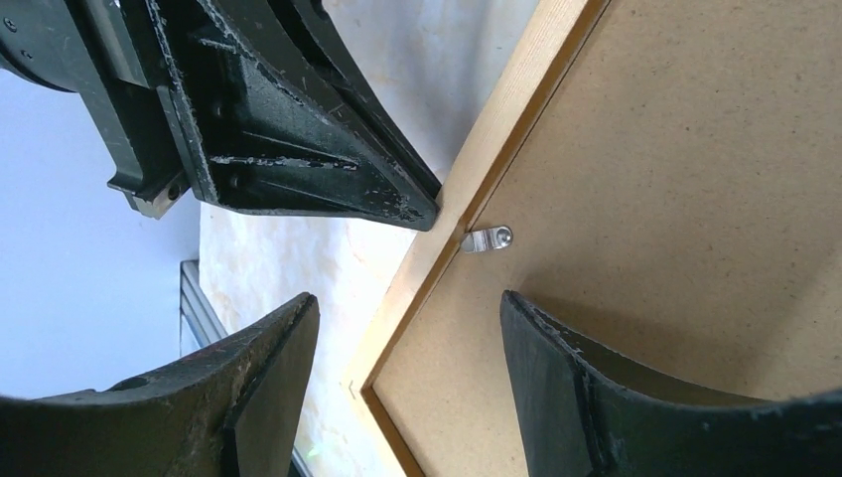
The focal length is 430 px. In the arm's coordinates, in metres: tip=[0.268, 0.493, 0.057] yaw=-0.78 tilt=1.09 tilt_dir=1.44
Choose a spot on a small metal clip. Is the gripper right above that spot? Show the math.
Small metal clip: pixel (490, 238)
Where the gripper would land: (465, 290)
Gap right in the image: about 0.014 m
Gap up in the image: about 0.022 m
Image right, in the arm's axes = (cos(yaw), sin(yaw)) = (cos(-0.78), sin(-0.78)) = (0.711, -0.703)
Image up, in the arm's axes = (-sin(yaw), cos(yaw)) = (0.703, 0.711)
Move = gap right * image right + gap up * image up = 0.014 * (0.711, -0.703) + 0.022 * (0.703, 0.711) = (0.025, 0.006) m
New position = tip + move = (0.268, 0.493) + (0.025, 0.006) = (0.293, 0.499) m
Distance to move = sqrt(0.025^2 + 0.006^2) = 0.026 m
Lined up (within 0.02 m)? 0.026 >= 0.02, so no
